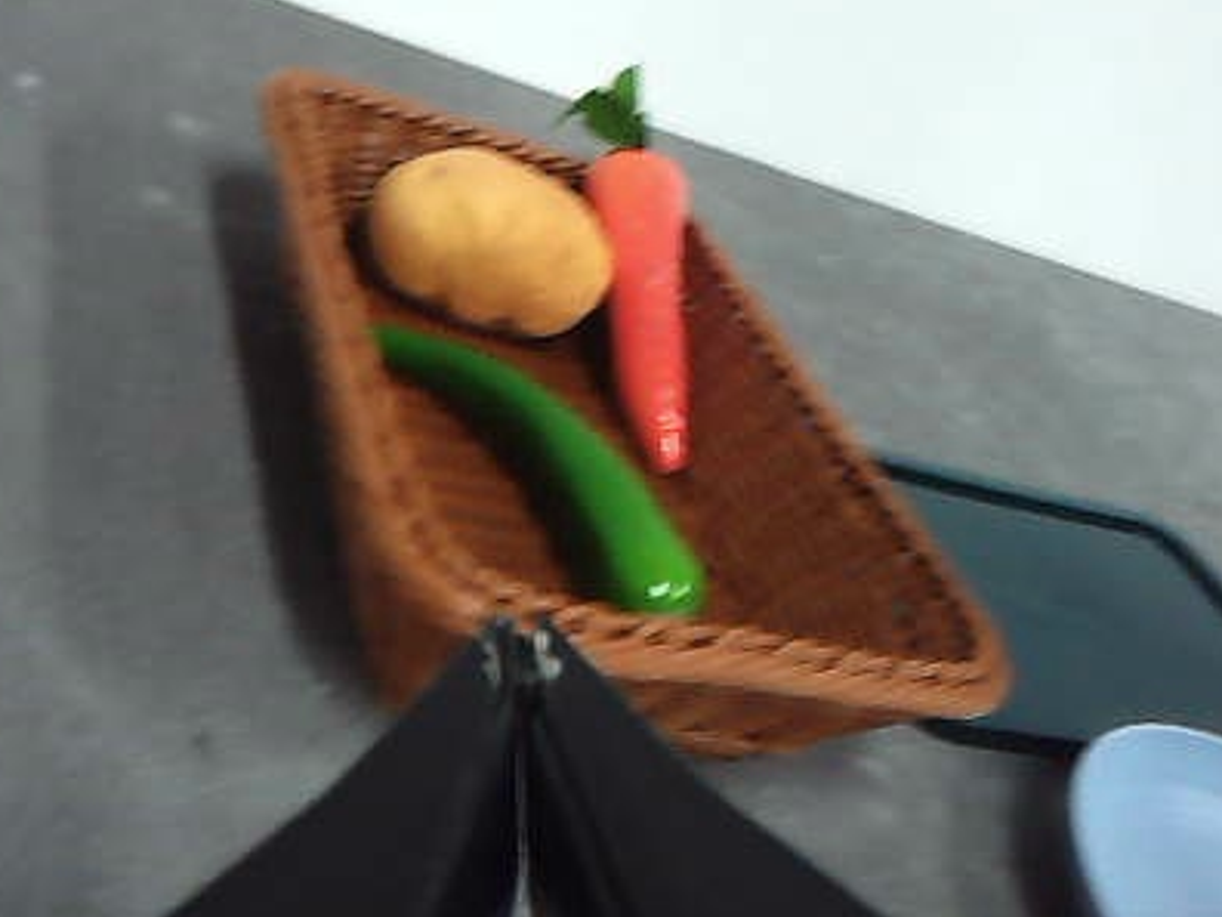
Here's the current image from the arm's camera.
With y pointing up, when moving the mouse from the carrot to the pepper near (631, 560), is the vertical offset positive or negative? negative
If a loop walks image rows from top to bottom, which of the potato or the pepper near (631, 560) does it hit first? the potato
